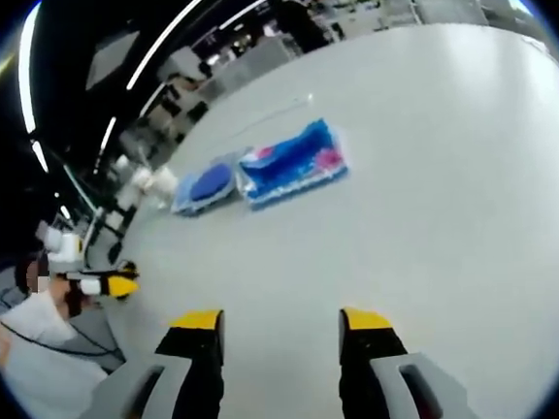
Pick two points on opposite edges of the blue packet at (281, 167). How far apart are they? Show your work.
Actual size: about 13.3 cm
Opposite edges: (238, 186), (338, 144)
Apparent size = sqrt((338 - 238)^2 + (186 - 144)^2) = 108 px
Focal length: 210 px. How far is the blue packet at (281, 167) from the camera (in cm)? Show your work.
Depth = focal length * actual size / apparent size = 210 * 13.3 / 108 = 25.9 cm
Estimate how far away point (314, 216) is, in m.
0.20
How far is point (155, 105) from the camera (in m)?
3.23
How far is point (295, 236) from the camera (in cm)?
19.7
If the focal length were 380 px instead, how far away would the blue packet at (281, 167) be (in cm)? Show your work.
Depth = focal length * actual size / apparent size = 380 * 13.3 / 108 = 46.8 cm
